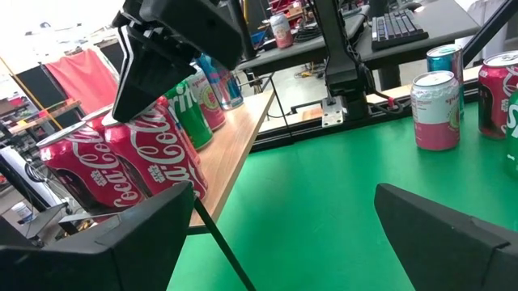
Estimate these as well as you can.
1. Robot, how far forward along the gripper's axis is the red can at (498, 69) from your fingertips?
28.7cm
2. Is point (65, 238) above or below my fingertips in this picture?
below
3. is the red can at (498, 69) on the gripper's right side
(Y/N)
Y
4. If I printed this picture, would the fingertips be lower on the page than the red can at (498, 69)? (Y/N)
Y
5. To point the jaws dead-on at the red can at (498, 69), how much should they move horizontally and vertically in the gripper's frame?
right 32.5cm / up 3.4cm
